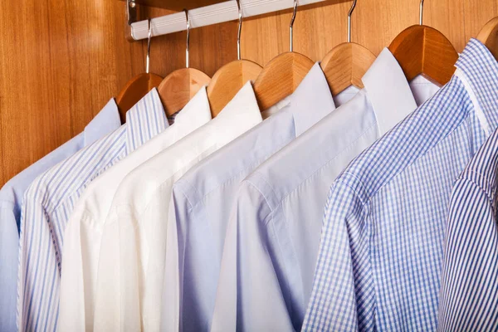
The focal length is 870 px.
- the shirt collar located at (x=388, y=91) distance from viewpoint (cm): 85.2
